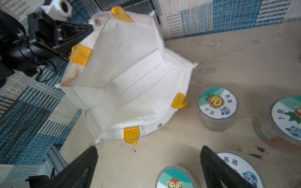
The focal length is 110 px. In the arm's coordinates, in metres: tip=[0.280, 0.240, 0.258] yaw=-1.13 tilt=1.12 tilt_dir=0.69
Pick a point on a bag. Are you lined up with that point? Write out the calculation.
Bag: pixel (130, 73)
Spot straight below the gripper: (191, 165)
Error right in the image ≈ -0.136 m
Error up in the image ≈ 0.255 m
Image right, in the arm's axes = (cos(yaw), sin(yaw)) = (cos(-1.13), sin(-1.13)) = (0.427, -0.904)
Image up, in the arm's axes = (-sin(yaw), cos(yaw)) = (0.904, 0.427)
Move = error right · image right + error up · image up = -0.136 · (0.427, -0.904) + 0.255 · (0.904, 0.427) = (0.172, 0.232) m
Goal = tip + move = (0.280, 0.240) + (0.172, 0.232) = (0.452, 0.472) m
Distance to move = √(0.172² + 0.232²) = 0.289 m
Lined up (within 0.02 m)? 0.289 ≥ 0.02, so no
